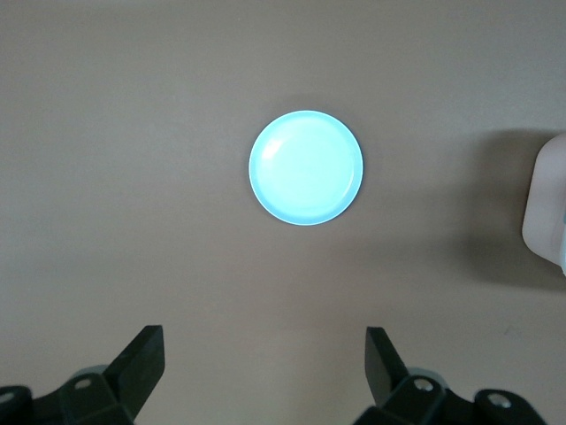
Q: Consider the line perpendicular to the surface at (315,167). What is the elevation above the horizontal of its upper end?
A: 89°
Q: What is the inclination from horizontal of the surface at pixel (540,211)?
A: 82°
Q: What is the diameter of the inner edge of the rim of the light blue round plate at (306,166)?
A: 16.9 cm
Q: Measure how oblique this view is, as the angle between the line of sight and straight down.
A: 9°
